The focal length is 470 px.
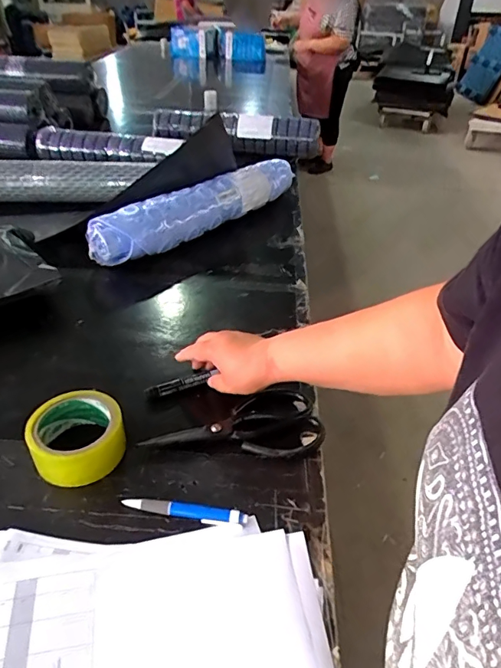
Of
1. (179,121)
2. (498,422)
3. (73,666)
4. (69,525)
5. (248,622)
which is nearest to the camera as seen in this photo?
(498,422)

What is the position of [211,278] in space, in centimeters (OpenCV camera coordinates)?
(-7.0, -9.8, 82.7)

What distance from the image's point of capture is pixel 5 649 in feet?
1.190

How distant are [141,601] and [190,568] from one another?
0.049 m

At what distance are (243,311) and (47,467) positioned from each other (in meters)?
0.390

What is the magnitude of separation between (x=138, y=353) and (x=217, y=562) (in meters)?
0.328

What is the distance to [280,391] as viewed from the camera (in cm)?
60.3

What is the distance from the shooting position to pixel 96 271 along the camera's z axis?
829mm

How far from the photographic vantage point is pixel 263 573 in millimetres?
431

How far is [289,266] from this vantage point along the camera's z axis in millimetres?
875

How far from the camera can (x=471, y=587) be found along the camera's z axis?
19.4 cm

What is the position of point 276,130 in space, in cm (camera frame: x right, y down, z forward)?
(7.8, -59.6, 137.0)

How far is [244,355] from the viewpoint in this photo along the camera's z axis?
544 millimetres

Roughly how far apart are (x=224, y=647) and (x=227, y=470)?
17.0 centimetres

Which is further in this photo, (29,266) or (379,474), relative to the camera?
(379,474)

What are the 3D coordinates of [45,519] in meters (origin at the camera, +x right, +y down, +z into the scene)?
(-0.202, 0.183, 0.460)

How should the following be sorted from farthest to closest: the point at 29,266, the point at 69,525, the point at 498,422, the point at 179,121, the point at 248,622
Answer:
the point at 179,121, the point at 29,266, the point at 69,525, the point at 248,622, the point at 498,422

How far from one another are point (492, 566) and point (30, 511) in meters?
0.430

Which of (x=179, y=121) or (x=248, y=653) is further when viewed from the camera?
(x=179, y=121)

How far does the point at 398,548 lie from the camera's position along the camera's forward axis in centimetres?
129.2

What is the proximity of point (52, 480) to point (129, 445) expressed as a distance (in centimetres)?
8.9

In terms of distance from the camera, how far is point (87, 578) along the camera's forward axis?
16.21 inches
